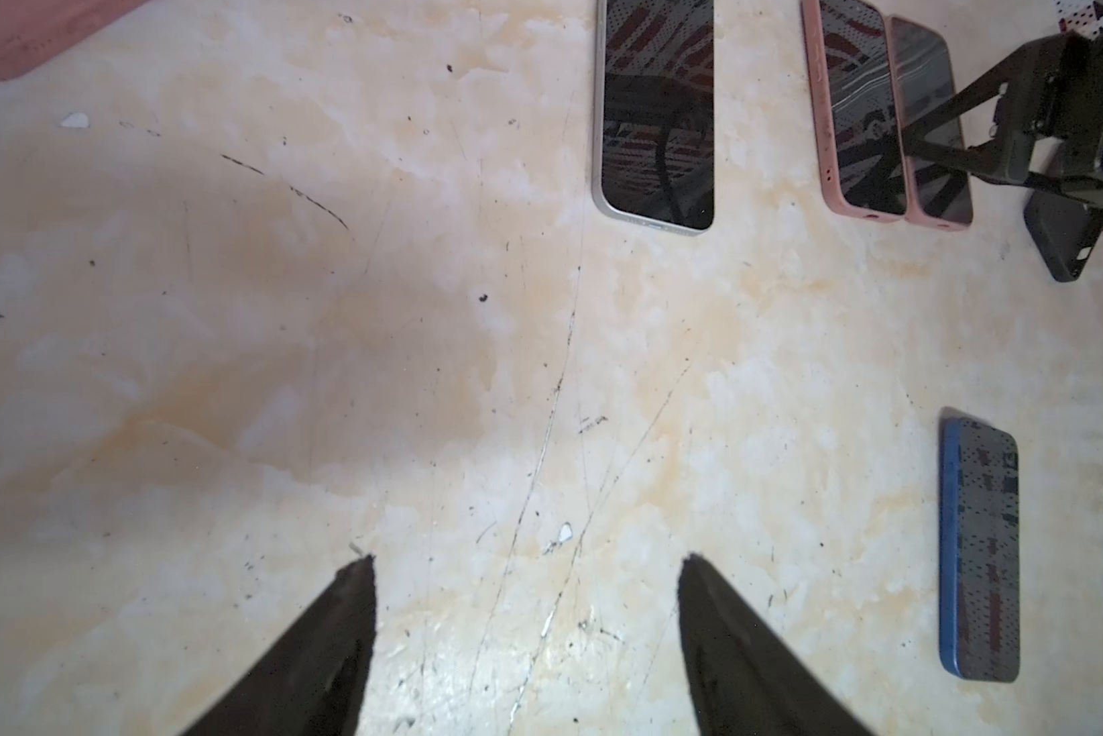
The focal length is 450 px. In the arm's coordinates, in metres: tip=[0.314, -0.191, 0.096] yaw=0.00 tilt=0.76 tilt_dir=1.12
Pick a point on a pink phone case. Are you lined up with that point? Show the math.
Pink phone case: at (816, 52)
Where the gripper would land, going straight down: (436, 518)
Gap right in the picture ≈ 0.236 m
Gap up in the picture ≈ 0.254 m
Picture right, in the arm's axes = (cos(yaw), sin(yaw)) = (cos(0.00), sin(0.00)) = (1.000, 0.000)
Picture up, in the arm's axes = (-sin(yaw), cos(yaw)) = (0.000, 1.000)
Move = gap right · picture right + gap up · picture up = 0.236 · (1.000, 0.000) + 0.254 · (0.000, 1.000) = (0.236, 0.254) m
New position = tip + move = (0.314, -0.191) + (0.236, 0.254) = (0.550, 0.063) m
Distance to move = √(0.236² + 0.254²) = 0.347 m
Lined up (within 0.02 m)? 0.347 ≥ 0.02, so no
